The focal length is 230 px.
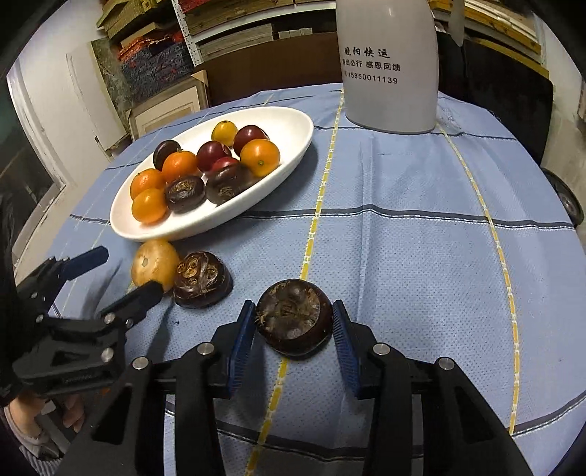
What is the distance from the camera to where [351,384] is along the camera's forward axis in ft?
0.233

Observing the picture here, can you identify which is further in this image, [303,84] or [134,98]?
[134,98]

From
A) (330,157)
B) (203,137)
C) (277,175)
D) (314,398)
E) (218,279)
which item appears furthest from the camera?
(203,137)

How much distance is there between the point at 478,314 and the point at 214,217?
19.0 centimetres

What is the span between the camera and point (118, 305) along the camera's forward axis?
0.330ft

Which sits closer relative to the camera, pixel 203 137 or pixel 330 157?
pixel 330 157

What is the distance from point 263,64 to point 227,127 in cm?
88.2

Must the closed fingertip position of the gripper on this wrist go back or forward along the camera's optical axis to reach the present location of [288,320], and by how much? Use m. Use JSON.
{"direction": "back", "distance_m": 0.021}

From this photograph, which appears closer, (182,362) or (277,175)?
(182,362)

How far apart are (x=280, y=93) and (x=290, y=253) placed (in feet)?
1.449

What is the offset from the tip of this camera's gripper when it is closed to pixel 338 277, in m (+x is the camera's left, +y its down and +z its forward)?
(-0.027, -0.018, 0.012)

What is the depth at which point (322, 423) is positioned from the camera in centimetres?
9.1

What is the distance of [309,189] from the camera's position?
0.198 metres

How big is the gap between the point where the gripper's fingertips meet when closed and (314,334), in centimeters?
2.6

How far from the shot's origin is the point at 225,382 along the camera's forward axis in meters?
0.062

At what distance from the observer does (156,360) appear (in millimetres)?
125

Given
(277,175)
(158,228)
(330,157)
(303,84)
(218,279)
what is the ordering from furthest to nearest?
1. (303,84)
2. (330,157)
3. (158,228)
4. (277,175)
5. (218,279)

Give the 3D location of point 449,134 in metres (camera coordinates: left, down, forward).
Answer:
(-0.212, -0.157, 0.225)

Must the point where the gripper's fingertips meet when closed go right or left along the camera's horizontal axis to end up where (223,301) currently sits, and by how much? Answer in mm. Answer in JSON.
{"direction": "left", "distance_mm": 50}

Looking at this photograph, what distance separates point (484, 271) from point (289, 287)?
13.7cm

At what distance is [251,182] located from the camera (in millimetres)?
171

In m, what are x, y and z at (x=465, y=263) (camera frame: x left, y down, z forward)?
(-0.120, 0.010, 0.125)

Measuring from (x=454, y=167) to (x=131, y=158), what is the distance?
63.3cm

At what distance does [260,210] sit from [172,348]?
13.3 centimetres

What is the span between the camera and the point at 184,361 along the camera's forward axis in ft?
0.218

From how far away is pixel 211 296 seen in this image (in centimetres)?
13.6

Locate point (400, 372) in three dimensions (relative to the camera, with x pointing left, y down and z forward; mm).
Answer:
(-35, 41, 61)
